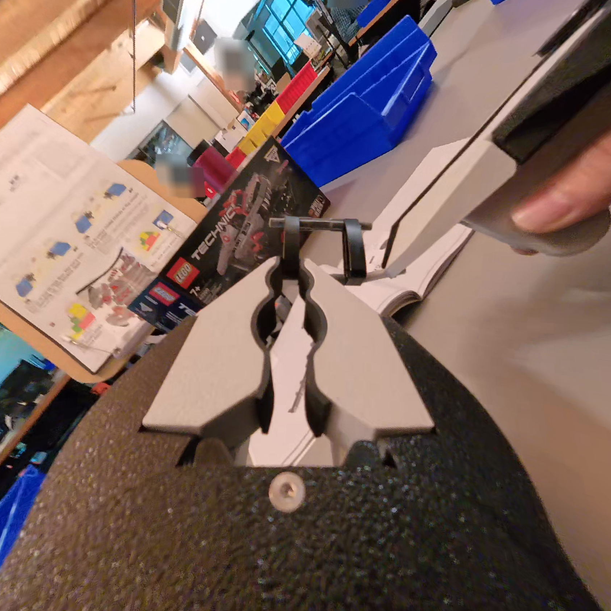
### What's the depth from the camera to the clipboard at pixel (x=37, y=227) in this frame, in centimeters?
45.0 cm

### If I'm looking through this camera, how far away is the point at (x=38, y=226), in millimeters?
450 mm

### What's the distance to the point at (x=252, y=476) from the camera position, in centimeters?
5.3 cm

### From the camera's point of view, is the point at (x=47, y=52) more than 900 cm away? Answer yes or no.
no

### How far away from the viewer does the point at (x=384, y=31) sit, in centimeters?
262.5 cm

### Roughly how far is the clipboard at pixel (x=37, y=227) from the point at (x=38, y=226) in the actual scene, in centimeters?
0.3 cm

